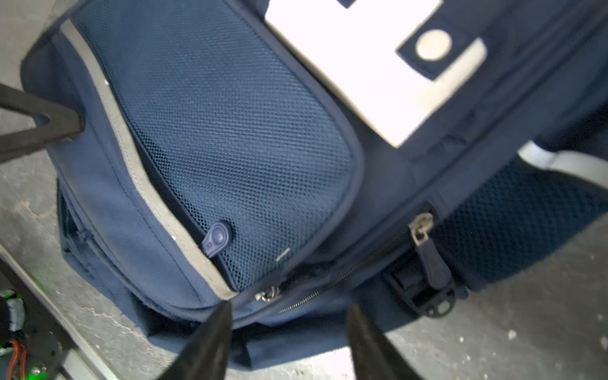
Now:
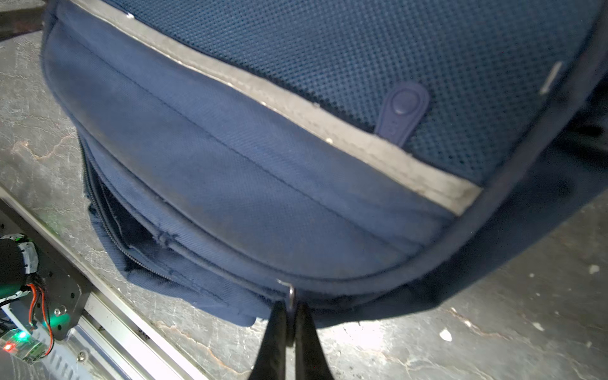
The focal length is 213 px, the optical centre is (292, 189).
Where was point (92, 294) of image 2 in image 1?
[72, 351]
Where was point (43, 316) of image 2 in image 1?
[22, 374]
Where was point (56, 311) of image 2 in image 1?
[35, 369]
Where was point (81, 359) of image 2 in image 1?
out of view
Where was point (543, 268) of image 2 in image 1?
[470, 332]
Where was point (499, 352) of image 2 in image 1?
out of view
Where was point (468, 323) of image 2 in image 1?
out of view
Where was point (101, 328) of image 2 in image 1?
out of view
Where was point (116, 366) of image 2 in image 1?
out of view
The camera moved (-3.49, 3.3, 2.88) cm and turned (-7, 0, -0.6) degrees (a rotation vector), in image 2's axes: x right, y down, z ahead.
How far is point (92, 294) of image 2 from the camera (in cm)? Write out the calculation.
Same point in image 1: (72, 351)
Lens distortion: small, but non-square pixels can throw off triangulation
Estimated depth ≈ 24.1 cm
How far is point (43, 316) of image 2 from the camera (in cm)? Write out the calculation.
Same point in image 1: (22, 374)
Lens distortion: small, but non-square pixels can throw off triangulation
Estimated depth ≈ 23.8 cm
